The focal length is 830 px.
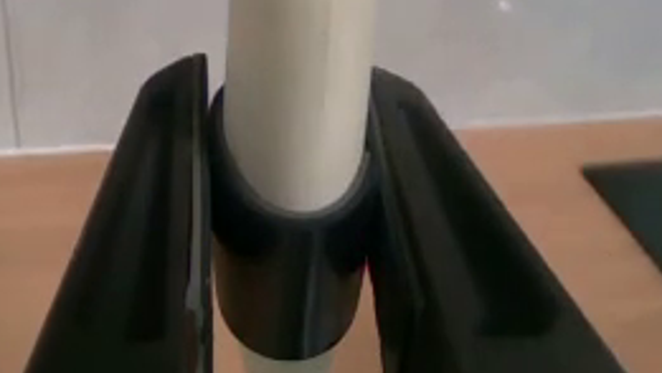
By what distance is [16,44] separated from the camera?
655 millimetres

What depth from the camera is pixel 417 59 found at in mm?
780

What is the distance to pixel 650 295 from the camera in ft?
2.289

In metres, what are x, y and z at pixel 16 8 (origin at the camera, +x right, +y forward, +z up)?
(-0.256, 0.634, 0.144)

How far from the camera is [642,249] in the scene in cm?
73.9

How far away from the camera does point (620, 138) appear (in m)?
0.883

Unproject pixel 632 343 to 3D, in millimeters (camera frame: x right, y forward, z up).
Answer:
(218, 650, -114)

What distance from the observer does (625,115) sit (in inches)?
36.34

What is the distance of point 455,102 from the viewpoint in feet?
2.729

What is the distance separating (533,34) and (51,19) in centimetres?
45.0

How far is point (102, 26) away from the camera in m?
0.666

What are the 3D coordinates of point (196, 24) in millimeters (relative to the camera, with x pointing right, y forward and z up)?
(-117, 689, 139)

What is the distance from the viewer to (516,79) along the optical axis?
84.4 cm
